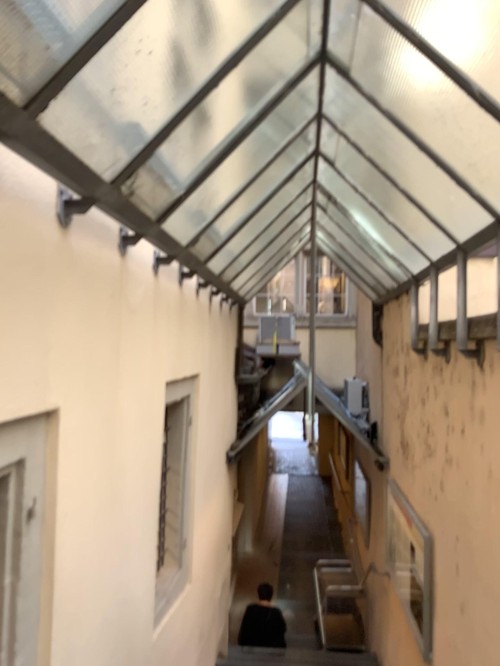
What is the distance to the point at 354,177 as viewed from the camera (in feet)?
10.5

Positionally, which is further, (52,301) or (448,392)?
(448,392)

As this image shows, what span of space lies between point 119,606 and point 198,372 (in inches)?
82.3

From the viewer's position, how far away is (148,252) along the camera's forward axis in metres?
2.93

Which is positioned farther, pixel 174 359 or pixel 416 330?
pixel 416 330

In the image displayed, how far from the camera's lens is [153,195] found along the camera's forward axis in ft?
7.48

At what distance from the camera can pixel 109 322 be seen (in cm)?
247

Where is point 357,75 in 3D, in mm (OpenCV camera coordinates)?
(458, -1108, 2369)

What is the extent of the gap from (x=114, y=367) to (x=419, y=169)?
1.65m

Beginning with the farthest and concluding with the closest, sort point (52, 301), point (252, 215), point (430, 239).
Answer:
point (252, 215) → point (430, 239) → point (52, 301)

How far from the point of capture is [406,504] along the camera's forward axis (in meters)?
4.61

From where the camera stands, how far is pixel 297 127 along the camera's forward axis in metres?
3.03

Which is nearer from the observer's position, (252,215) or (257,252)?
(252,215)

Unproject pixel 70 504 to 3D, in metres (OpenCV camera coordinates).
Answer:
(-0.68, 0.66, 2.07)

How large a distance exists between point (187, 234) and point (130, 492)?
1418 mm

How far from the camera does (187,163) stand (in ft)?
7.51

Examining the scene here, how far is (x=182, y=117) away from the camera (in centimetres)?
194

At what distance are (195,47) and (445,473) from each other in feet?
9.43

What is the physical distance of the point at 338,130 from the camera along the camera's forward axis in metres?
3.00

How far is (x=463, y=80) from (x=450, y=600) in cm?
297

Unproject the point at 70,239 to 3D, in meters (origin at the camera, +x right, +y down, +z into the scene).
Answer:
(-0.66, -0.33, 1.99)

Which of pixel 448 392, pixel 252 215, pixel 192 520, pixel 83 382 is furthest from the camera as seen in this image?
pixel 192 520

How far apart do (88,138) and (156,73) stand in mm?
276
